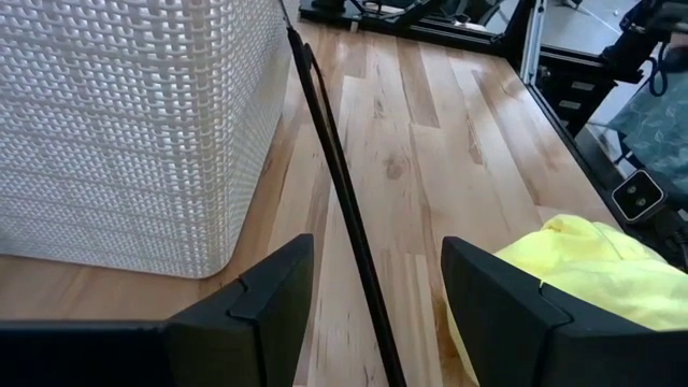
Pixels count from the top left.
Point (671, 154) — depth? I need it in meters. Close to 2.106 m.
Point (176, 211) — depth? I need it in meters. Close to 0.184 m.
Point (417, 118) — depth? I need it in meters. Close to 0.467 m.
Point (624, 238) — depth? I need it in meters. Close to 0.290 m.
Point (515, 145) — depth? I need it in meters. Close to 0.462 m.
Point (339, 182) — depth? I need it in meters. Close to 0.342 m.
